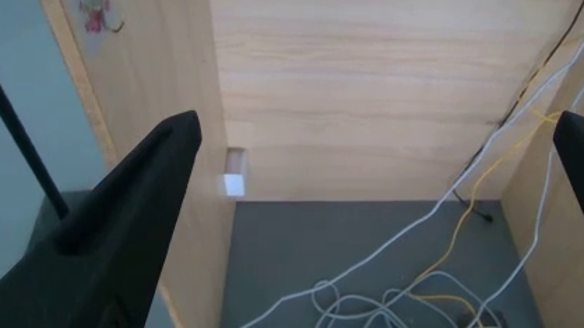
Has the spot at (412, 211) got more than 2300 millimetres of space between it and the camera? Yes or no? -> no
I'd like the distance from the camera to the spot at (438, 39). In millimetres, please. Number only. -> 866
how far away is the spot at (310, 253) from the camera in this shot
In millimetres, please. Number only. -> 1129
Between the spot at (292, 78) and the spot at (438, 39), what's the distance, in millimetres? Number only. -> 300
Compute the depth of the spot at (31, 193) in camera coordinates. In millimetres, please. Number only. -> 1397
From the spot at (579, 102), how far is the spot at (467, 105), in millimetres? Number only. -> 228
